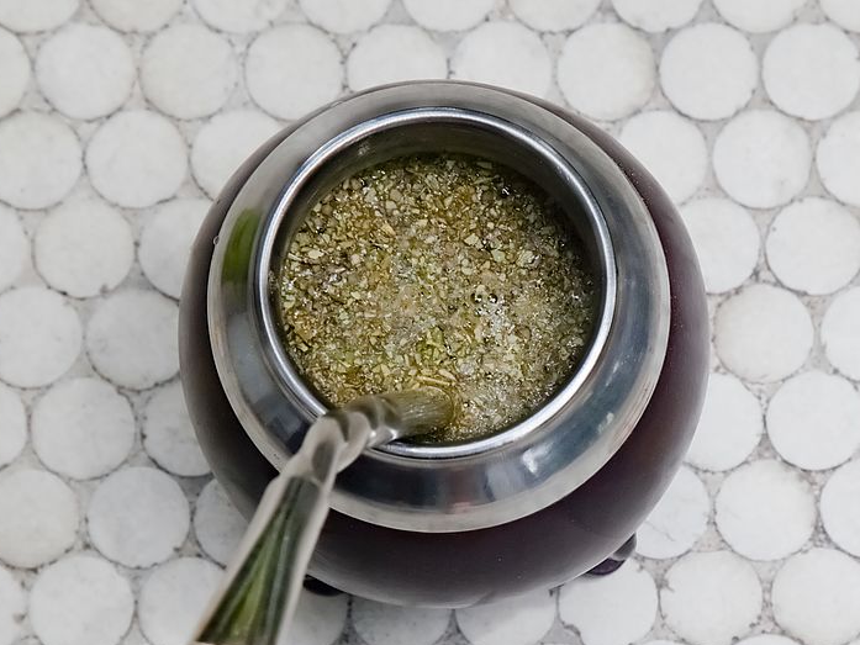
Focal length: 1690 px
### Where along the depth axis is pixel (73, 5), counting from the camera, in cm? Leave out the unit.
43.8

### What's the depth of the round white tile at (80, 607) in this frame, in cm? Leave out the unit.
42.1

### Quick one: depth of the metal rim of gourd, in cm? Leave out the unit.
31.1

### I want to know how far the metal rim of gourd at (364, 157) is from the round white tile at (80, 607). Measure in cm. Leave out the unit.
16.3

